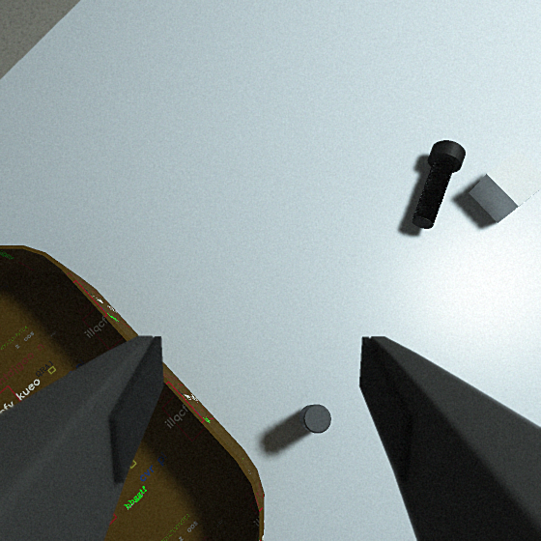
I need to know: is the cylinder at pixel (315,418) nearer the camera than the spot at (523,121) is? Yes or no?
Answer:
Yes.
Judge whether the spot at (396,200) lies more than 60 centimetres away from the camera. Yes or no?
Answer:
No.
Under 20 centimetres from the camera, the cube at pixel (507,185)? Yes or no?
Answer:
No.
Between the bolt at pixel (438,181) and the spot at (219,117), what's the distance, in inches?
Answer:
6.9 inches.
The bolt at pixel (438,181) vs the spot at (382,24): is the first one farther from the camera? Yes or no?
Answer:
No.
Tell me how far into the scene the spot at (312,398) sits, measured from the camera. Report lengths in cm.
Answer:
32.3 centimetres.
